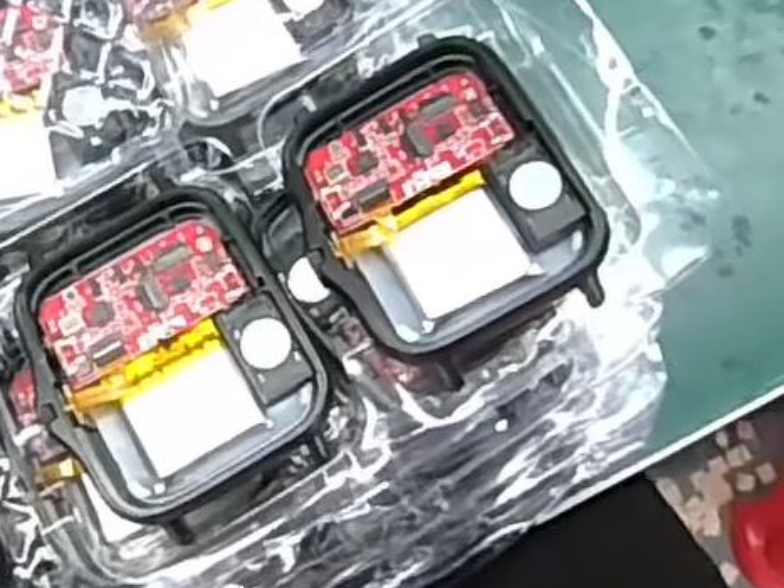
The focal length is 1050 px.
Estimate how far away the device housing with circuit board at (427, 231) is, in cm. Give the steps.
Endpoints: (364, 81), (519, 328)
Real size ≈ 4.3 cm
Apparent size = √((519 − 364)² + (328 − 81)²) = 292 px
Depth = focal length × real size ÷ apparent size = 1050 × 4.3 ÷ 292 = 15.5 cm
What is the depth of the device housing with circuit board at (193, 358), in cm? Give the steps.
Endpoints: (94, 237), (244, 486)
Real size ≈ 4.3 cm
Apparent size = √((244 − 94)² + (486 − 237)²) = 291 px
Depth = focal length × real size ÷ apparent size = 1050 × 4.3 ÷ 291 = 15.5 cm
